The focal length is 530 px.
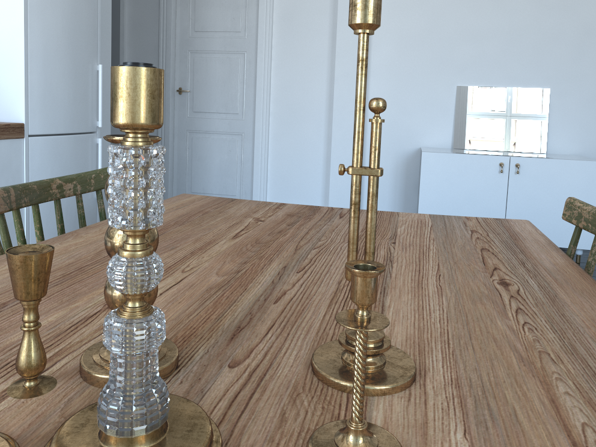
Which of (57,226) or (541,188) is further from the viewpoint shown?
(541,188)

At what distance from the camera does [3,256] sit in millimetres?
929

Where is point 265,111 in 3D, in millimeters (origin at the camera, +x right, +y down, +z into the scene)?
(-278, -967, 4498)

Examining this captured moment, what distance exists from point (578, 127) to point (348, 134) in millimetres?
1771

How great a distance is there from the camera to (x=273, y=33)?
437cm

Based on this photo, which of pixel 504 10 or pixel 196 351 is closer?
pixel 196 351

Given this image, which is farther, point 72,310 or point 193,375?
point 72,310

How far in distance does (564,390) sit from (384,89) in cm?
395

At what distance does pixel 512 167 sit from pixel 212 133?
100 inches

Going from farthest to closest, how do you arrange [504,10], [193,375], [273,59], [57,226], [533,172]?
[273,59]
[504,10]
[533,172]
[57,226]
[193,375]

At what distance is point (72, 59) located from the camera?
274 cm

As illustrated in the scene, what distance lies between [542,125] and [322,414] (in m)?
4.11

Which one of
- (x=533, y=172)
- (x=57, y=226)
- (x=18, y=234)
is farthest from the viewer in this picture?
(x=533, y=172)

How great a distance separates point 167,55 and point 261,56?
875 mm

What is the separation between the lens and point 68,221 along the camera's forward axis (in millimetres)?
2889

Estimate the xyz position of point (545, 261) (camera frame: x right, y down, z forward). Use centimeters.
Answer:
(48, 7, 104)

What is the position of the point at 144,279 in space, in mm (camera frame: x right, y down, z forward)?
(-113, 41, 397)

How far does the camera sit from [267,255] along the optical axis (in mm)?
1026

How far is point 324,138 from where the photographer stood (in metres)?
4.46

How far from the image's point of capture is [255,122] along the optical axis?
4538 millimetres

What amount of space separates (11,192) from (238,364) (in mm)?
724

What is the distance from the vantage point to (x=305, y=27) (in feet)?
14.1

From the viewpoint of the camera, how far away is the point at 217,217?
1339 millimetres
